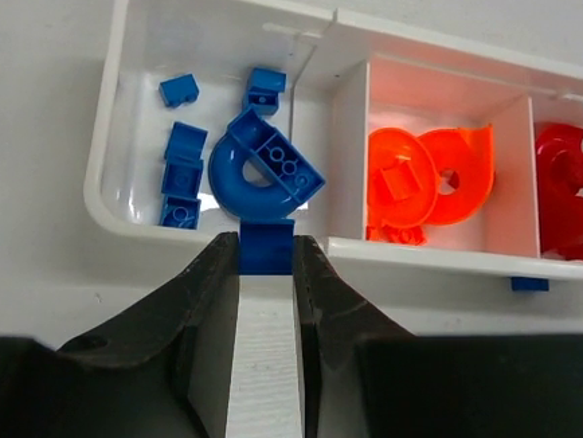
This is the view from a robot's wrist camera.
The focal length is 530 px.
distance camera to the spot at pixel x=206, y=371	8.4 centimeters
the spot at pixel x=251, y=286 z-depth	24.1 centimeters
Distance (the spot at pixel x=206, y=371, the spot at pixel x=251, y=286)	15.8 centimeters
